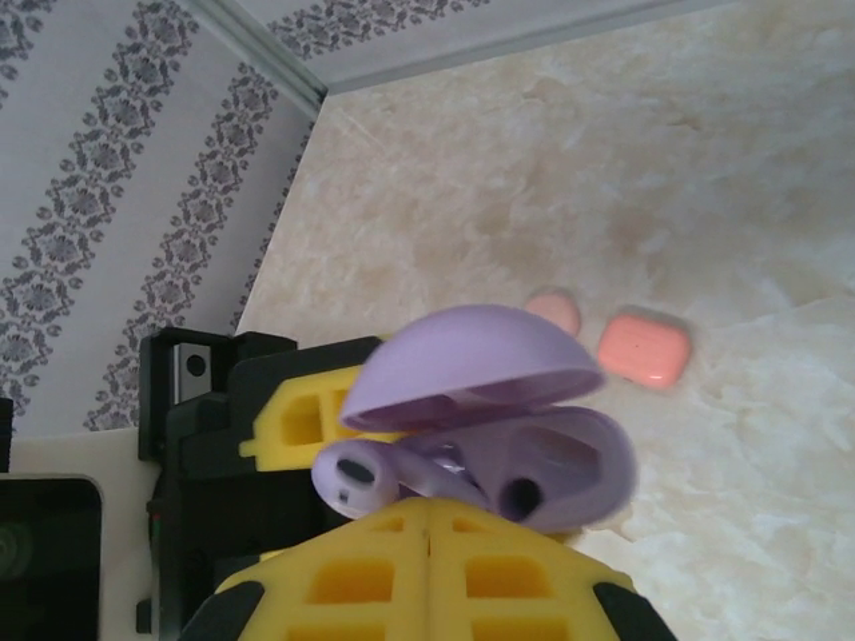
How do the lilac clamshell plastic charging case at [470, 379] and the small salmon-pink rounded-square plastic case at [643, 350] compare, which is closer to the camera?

Going with the lilac clamshell plastic charging case.

